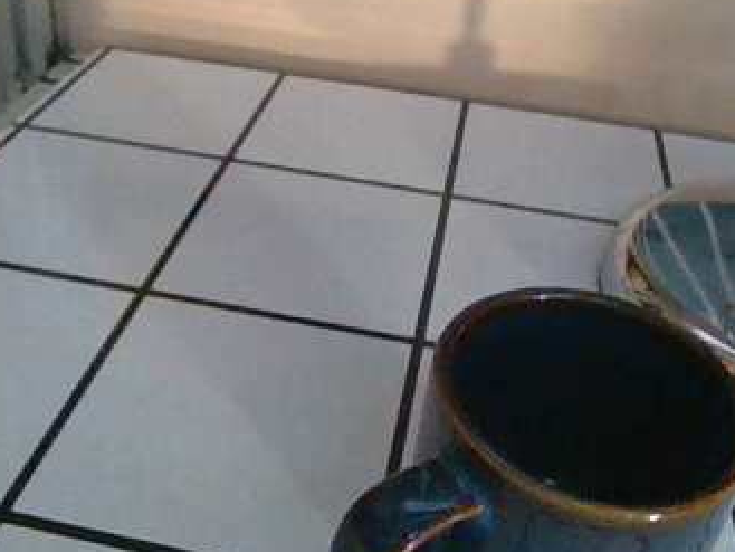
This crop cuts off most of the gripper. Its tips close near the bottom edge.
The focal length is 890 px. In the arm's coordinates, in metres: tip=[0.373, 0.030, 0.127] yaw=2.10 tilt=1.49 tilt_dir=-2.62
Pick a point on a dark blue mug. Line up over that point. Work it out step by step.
Dark blue mug: pixel (588, 510)
Spot straight below the gripper: below the picture
Offset right in the picture ≈ 0.040 m
Offset up in the picture ≈ 0.041 m
Picture right, in the arm's axes = (cos(yaw), sin(yaw)) = (cos(2.10), sin(2.10)) = (-0.505, 0.863)
Picture up, in the arm's axes = (-sin(yaw), cos(yaw)) = (-0.863, -0.505)
Move = offset right × picture right + offset up × picture up = 0.040 × (-0.505, 0.863) + 0.041 × (-0.863, -0.505) = (-0.056, 0.014) m
New position = tip + move = (0.373, 0.030) + (-0.056, 0.014) = (0.317, 0.044) m
Length of the move = √((-0.056)² + 0.014²) = 0.058 m
Lined up already (within 0.02 m)? 0.058 ≥ 0.02, so no
